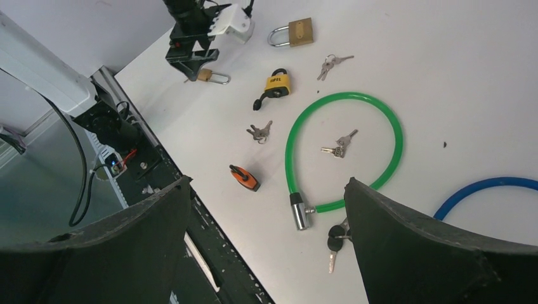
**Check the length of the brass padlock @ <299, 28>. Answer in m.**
around 0.104 m

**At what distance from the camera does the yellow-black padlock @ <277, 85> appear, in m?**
Maybe 0.520 m.

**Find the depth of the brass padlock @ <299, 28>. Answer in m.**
Somewhere near 0.582 m.

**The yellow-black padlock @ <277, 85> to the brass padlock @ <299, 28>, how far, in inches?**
Somewhere around 6.2 in.

